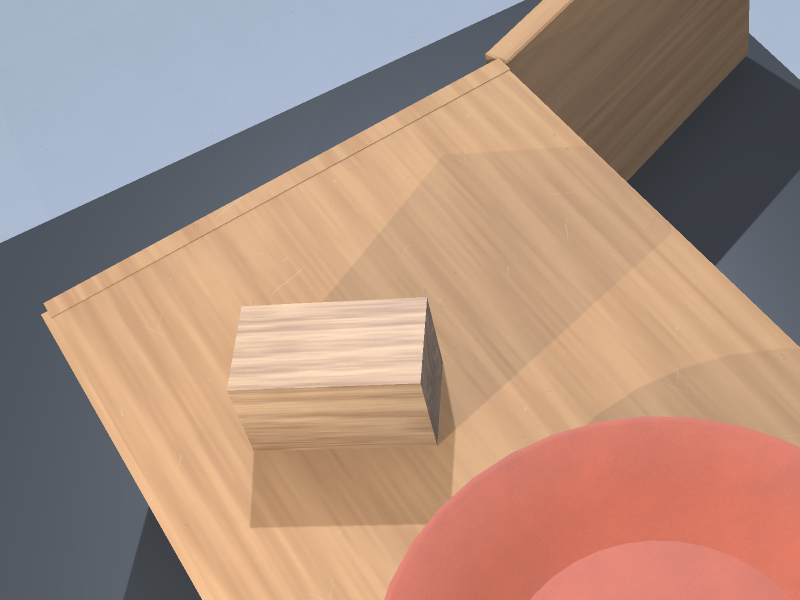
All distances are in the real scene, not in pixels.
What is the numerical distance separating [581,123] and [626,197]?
6.44 inches

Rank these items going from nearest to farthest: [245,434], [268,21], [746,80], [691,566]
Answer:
[691,566], [245,434], [746,80], [268,21]

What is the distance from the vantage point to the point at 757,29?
2.166 m

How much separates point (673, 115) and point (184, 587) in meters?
0.407

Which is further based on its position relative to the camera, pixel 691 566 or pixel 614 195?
pixel 614 195

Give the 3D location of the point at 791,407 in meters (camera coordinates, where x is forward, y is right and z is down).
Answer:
(0.578, 0.154, 0.042)

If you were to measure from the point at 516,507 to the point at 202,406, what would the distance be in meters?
0.152

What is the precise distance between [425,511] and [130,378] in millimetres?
153

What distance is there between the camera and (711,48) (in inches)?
35.39

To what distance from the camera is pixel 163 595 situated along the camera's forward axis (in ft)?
2.522

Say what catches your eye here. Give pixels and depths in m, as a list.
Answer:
- block (337, 375): 0.570 m

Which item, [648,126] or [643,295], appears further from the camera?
[648,126]

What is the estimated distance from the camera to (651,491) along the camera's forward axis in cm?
55.2

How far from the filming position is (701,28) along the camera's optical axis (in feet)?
2.876

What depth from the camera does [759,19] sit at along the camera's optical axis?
2.178 metres

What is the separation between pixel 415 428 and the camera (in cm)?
58.5

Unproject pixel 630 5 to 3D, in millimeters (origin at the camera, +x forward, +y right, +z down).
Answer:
(799, 125, -160)

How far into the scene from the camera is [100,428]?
2.771 ft
